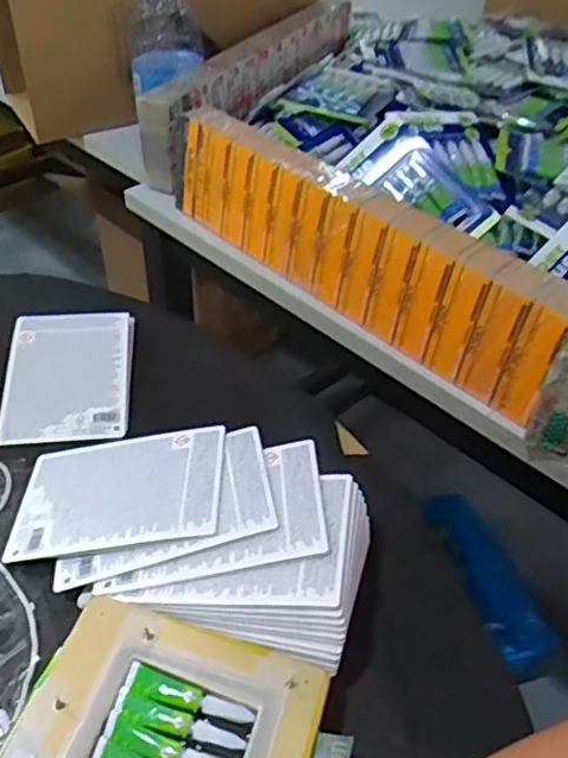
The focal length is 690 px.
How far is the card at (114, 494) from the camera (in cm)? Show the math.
Edges: (3, 559), (224, 428)
Actual span ≈ 20.4 cm
Span in pixels = √((224 − 3)² + (559 − 428)²) = 257 px
Distance from the camera = focal length × actual span ÷ span in pixels = 690 × 20.4 ÷ 257 = 54.8 cm
